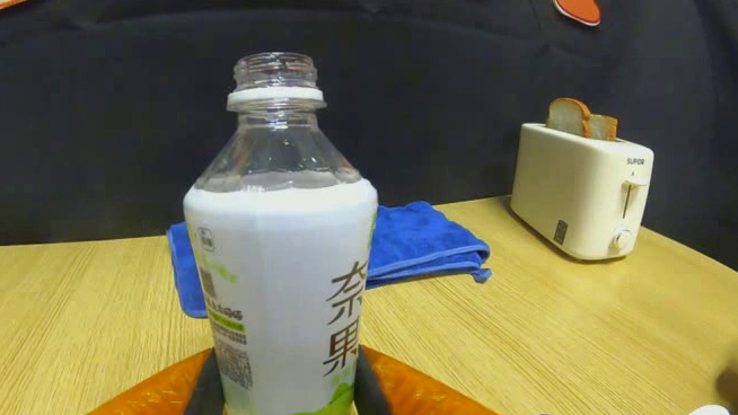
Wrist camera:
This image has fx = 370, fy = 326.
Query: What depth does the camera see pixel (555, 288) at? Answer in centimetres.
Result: 35.1 centimetres.
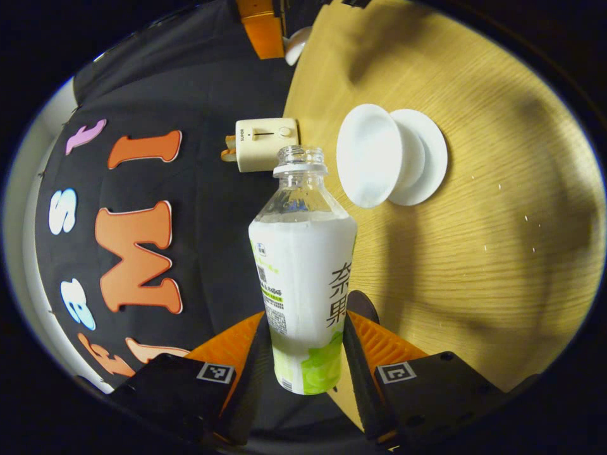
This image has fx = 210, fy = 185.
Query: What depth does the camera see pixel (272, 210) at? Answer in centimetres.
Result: 9.8 centimetres.
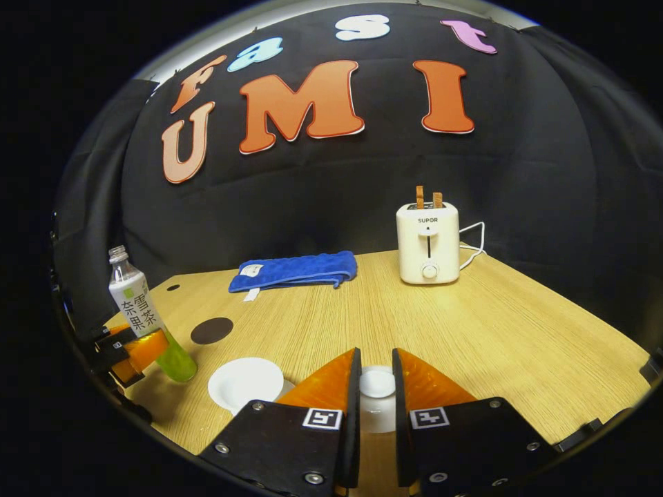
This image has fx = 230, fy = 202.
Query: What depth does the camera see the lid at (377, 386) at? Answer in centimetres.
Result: 10.5 centimetres.
